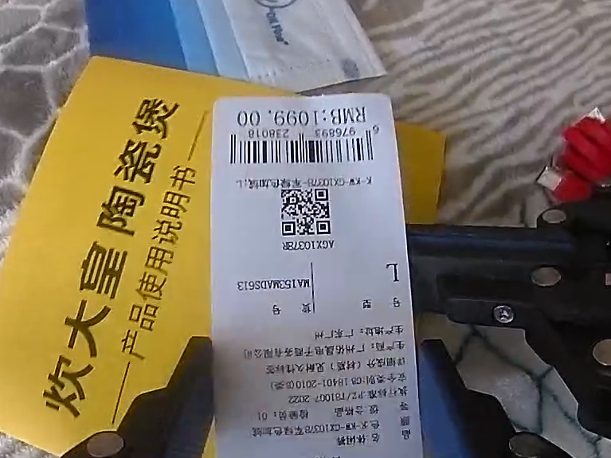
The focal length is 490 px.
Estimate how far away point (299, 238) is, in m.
0.124
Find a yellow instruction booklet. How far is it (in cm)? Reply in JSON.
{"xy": [99, 298], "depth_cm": 12.6}
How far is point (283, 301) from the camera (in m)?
0.119
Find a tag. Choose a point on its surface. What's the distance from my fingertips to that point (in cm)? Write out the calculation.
Where the fingertips would meet: pixel (313, 354), depth: about 13.1 cm
Tag: pixel (311, 291), depth: about 12.1 cm
Forward = object depth - fingertip depth = 12.1 - 13.1 = -1.0 cm
Right of the fingertips: about 0.0 cm
Down from the fingertips: about -1.9 cm
Distance = sqrt(forward^2 + right^2 + down^2) = sqrt((-1.0)^2 + 0.0^2 + (-1.9)^2) = 2.1 cm
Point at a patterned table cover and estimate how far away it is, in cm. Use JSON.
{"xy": [511, 25], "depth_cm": 18.1}
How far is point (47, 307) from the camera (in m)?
0.123
